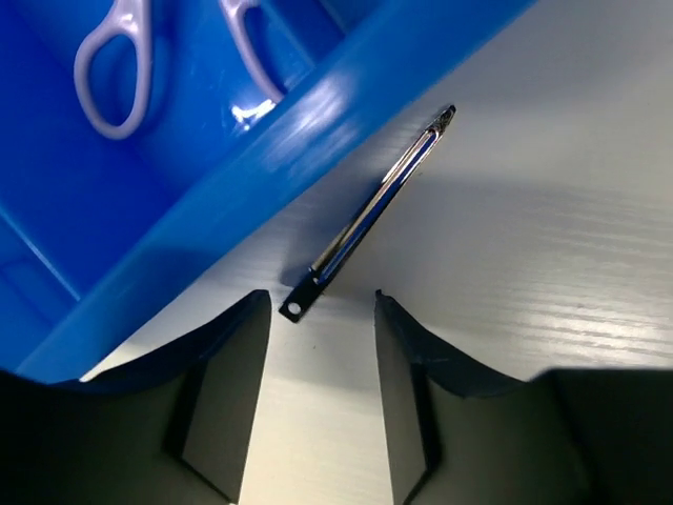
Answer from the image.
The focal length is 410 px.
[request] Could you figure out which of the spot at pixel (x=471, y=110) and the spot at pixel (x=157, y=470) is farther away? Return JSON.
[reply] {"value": "spot at pixel (x=471, y=110)"}
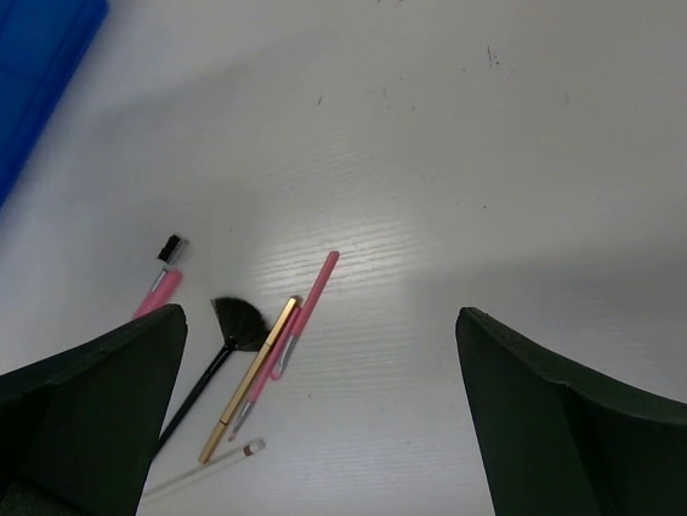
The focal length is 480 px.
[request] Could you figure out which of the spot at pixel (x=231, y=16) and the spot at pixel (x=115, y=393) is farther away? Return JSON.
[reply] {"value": "spot at pixel (x=231, y=16)"}
